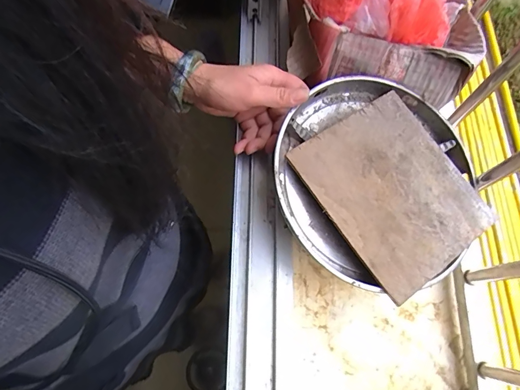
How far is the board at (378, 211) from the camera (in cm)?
39.3
